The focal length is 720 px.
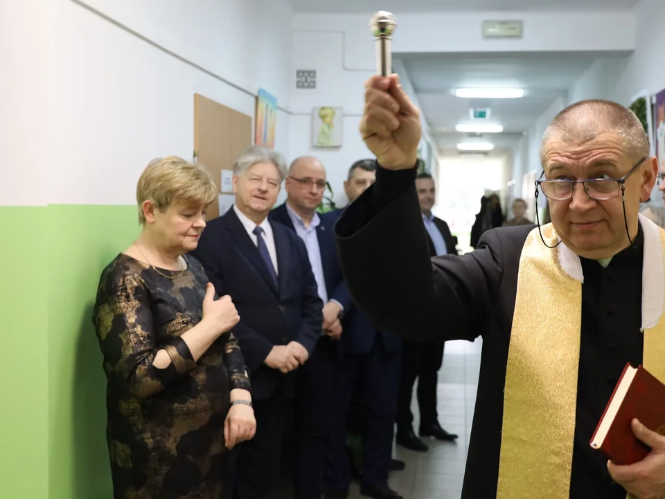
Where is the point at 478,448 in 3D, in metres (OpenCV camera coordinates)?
(0.28, 0.37, 1.35)

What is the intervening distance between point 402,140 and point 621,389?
1.83 feet

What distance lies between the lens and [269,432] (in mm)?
2886

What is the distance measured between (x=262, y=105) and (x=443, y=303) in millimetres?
3668

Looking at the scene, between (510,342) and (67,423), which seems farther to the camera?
(67,423)

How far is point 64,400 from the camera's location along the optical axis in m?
2.22

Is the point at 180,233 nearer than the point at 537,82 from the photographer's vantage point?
Yes

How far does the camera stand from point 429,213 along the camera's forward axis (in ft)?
15.4

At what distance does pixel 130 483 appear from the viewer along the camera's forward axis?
2096 mm

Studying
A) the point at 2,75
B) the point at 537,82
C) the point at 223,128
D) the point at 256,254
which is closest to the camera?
the point at 2,75

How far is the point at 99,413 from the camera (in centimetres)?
247

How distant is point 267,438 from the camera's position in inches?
113

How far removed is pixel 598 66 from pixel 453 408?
4.24 m

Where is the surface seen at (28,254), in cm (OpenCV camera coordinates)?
(-88, 1, 208)

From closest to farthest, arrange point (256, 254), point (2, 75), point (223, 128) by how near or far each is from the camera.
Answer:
point (2, 75)
point (256, 254)
point (223, 128)

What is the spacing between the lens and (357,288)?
3.64ft

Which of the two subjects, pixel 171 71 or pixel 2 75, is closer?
pixel 2 75

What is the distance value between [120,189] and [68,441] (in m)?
0.91

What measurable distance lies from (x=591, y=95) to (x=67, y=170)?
6892 millimetres

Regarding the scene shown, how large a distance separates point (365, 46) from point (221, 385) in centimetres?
410

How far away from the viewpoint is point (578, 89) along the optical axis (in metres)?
8.93

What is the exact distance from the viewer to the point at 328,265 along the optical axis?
3592 mm

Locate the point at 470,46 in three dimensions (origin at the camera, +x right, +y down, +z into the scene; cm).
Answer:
(112, -164, 581)
